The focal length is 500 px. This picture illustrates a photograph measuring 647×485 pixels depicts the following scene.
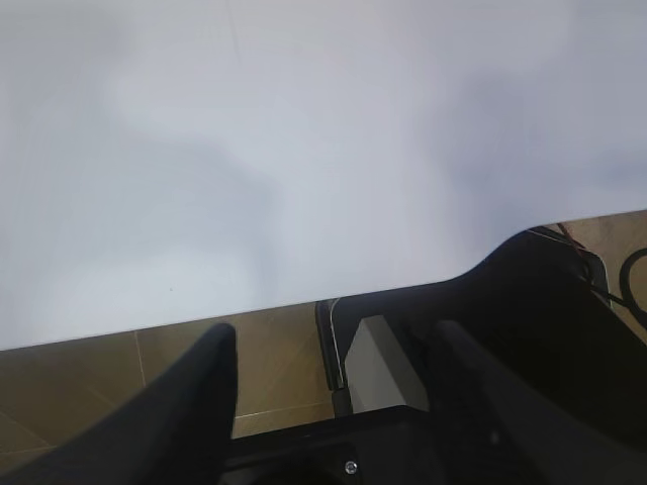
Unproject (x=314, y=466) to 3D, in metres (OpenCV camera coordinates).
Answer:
(-0.005, 0.132, 0.274)

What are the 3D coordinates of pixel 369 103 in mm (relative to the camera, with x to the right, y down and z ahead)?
(27, -73, 298)

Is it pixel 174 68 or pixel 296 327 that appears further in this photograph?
pixel 296 327

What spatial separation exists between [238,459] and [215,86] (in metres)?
0.213

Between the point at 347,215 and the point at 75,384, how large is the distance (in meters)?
1.162

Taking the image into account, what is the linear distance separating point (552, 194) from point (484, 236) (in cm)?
4.9

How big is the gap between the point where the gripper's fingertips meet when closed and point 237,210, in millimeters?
190

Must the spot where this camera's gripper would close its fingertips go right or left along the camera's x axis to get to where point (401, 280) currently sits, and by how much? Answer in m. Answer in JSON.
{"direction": "right", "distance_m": 0.045}

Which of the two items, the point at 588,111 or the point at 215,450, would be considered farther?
the point at 588,111

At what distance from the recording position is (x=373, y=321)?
0.893 metres

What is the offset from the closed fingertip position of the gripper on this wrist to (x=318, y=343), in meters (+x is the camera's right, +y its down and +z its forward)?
(-0.016, 0.251, 1.081)

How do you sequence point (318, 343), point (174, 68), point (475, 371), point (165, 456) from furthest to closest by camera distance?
1. point (318, 343)
2. point (174, 68)
3. point (475, 371)
4. point (165, 456)

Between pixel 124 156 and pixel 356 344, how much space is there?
2.382 ft

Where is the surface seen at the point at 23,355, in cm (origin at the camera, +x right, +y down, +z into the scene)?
(-71.9, 30.9, 120.0)

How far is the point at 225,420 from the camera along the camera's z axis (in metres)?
0.108

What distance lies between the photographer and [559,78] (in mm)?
302

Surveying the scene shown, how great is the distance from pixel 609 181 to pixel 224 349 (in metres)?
0.287

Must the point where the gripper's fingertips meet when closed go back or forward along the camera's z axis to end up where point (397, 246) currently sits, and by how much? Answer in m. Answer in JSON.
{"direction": "forward", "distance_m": 0.184}

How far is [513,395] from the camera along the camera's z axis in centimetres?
8.4

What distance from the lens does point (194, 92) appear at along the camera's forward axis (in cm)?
29.3

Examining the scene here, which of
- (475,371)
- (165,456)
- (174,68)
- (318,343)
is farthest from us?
(318,343)

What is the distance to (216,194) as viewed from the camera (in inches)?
11.68

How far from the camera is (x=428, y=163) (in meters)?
0.302

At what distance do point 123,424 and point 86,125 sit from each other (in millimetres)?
256

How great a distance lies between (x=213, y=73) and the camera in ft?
0.961

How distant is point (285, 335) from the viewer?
1.239 m

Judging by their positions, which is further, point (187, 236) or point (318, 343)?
point (318, 343)
